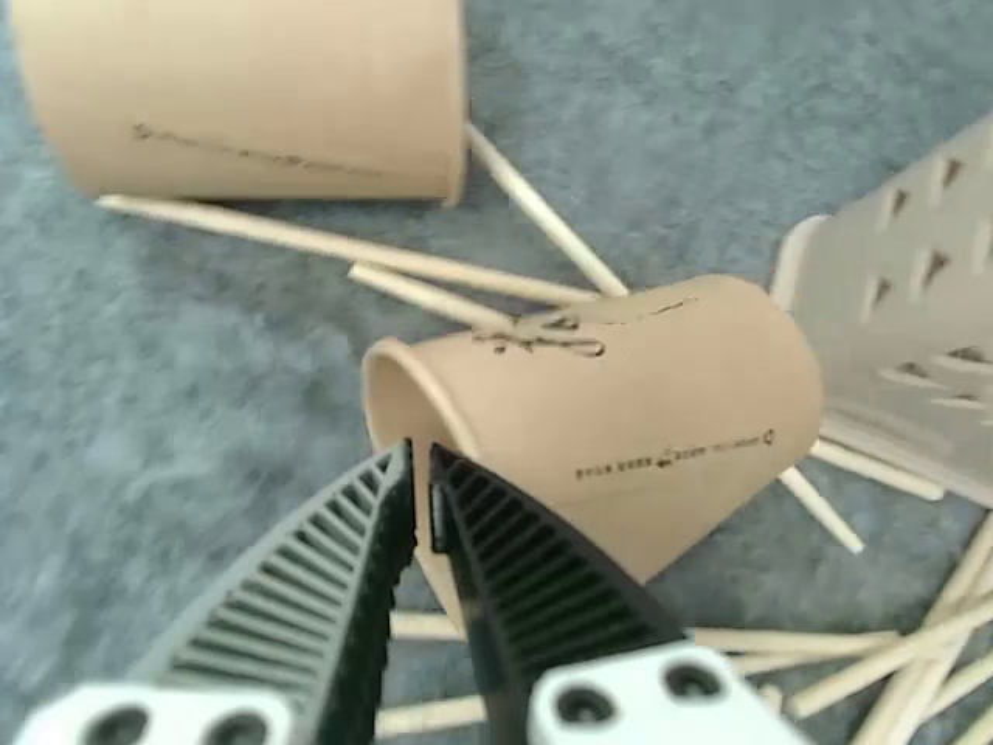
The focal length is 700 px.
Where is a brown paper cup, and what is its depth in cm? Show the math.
Pixel: (259, 100)
Edge pixels: (33, 101), (464, 101)
Apparent span = 464 − 33 = 431 px
Physical span ≈ 9.0 cm
Distance from the camera = focal length × physical span ÷ apparent span = 700 × 9.0 ÷ 431 = 14.6 cm
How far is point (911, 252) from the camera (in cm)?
17.4
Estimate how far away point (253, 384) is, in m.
0.18
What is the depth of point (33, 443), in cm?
16.7
